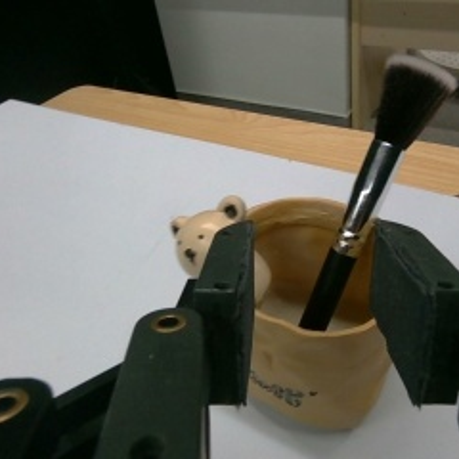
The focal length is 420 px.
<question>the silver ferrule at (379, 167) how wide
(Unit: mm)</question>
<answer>12 millimetres.</answer>
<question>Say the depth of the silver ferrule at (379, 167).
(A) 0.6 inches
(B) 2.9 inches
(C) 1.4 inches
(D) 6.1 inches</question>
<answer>D</answer>
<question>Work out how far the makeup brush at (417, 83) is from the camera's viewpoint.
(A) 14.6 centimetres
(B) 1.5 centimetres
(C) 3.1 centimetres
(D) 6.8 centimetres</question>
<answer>A</answer>
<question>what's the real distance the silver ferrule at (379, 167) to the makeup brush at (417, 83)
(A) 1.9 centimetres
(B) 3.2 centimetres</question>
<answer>B</answer>
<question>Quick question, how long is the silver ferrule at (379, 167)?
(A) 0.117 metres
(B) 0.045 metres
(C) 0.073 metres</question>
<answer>B</answer>
